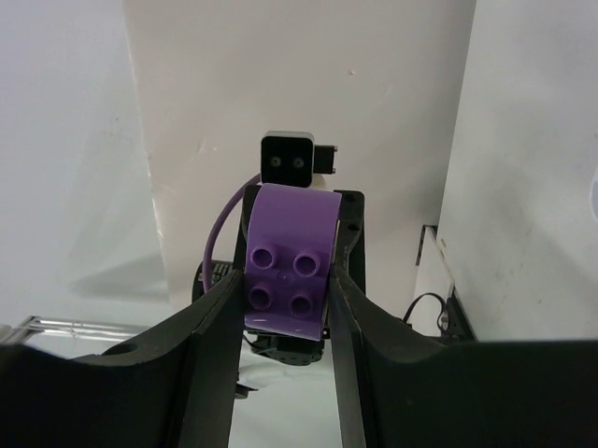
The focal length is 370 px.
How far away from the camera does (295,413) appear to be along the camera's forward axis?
1.03 metres

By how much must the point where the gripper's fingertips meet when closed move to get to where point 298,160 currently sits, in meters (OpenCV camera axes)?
(0.004, -0.072, 0.143)

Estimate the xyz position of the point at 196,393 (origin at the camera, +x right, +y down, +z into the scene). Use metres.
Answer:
(-0.021, 0.034, 0.075)

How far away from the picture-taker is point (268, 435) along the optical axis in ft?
3.58

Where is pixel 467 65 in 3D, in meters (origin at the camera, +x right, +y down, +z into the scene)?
(0.237, -0.229, 0.519)

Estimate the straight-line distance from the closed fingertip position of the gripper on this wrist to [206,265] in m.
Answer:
0.20

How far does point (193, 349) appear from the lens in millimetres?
75

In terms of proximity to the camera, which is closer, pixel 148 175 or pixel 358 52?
pixel 358 52

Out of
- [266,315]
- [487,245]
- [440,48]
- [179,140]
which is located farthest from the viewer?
[179,140]

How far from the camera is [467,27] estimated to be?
1.858 feet

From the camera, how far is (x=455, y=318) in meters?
0.50

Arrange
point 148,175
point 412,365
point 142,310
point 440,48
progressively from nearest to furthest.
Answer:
point 412,365
point 440,48
point 148,175
point 142,310

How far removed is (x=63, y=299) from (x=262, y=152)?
0.93 meters

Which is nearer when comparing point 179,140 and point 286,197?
point 286,197

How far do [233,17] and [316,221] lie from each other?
0.58m

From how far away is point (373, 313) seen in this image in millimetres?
95

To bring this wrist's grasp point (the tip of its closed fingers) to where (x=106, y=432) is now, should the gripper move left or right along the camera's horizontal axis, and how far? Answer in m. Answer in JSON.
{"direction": "left", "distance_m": 0.020}

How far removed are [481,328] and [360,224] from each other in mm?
284

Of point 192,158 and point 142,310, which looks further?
point 142,310

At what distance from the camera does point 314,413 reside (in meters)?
1.03

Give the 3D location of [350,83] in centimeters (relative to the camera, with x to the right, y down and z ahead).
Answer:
(8.4, -24.1, 61.9)

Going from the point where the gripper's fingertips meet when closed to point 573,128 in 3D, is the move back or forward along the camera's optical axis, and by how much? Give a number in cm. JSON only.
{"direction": "forward", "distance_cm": 12.5}

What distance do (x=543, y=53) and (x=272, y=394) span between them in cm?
96.0

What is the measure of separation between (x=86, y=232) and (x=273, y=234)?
2.898 ft

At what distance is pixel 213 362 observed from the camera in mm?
89

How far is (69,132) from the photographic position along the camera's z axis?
761 millimetres

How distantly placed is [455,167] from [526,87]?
21.3cm
